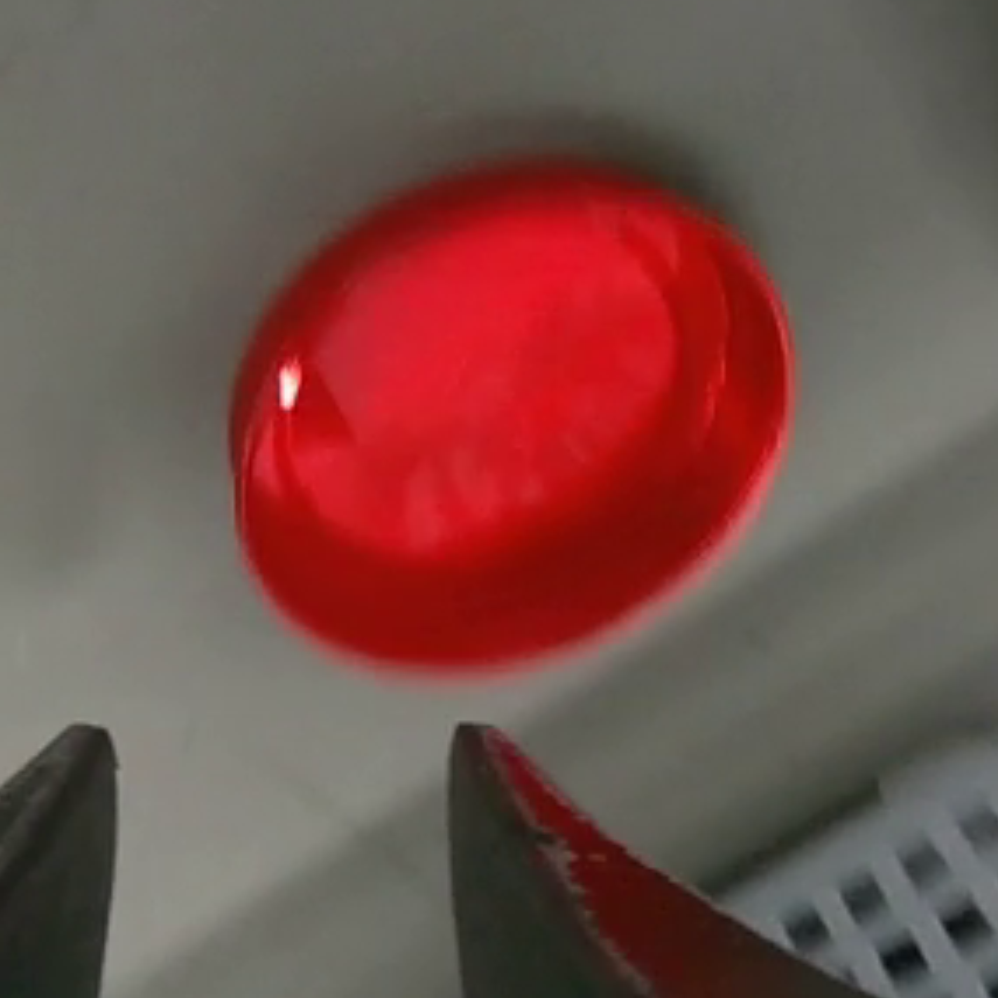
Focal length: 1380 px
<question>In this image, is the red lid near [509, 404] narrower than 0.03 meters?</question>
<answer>nope</answer>
